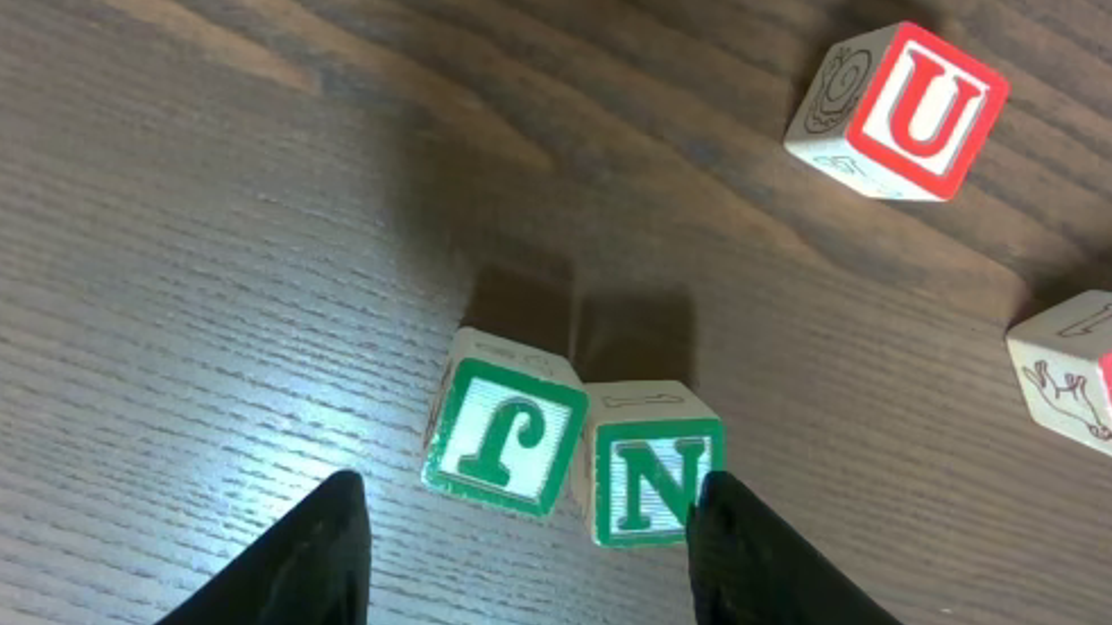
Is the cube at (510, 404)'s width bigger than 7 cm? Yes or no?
No
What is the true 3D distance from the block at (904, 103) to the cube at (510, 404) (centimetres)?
About 10.8 cm, straight-line.
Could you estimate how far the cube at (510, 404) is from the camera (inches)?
It's about 6.2 in away.
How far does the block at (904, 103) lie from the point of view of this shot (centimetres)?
The camera is 16.0 cm from the block at (904, 103).
